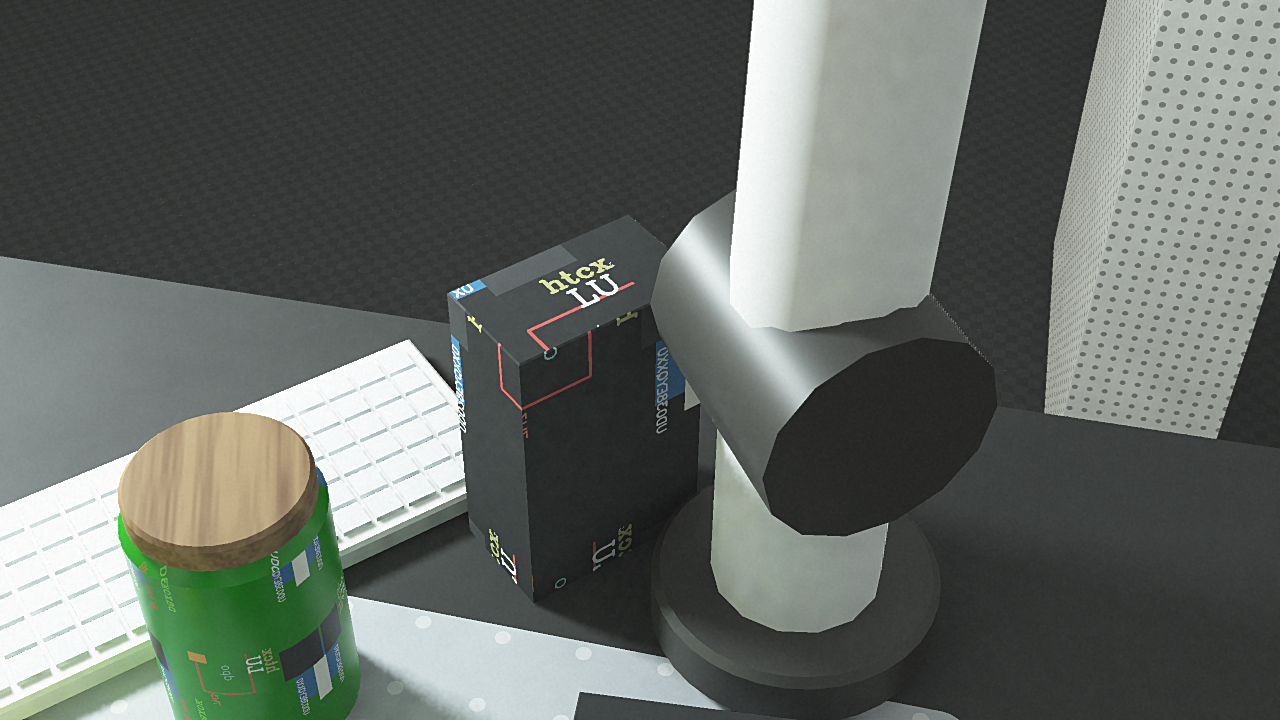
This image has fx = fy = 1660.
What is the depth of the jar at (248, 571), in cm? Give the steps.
Physical size ~ 8.6 cm
Edges: (136, 591), (339, 555)
Size in pixels = sqrt((339 - 136)**2 + (591 - 555)**2) = 206 px
Distance = focal length * physical size / size in pixels = 1660 * 8.6 / 206 = 69.3 cm
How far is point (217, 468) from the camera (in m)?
0.70
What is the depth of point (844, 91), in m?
0.59
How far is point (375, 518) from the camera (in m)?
0.86
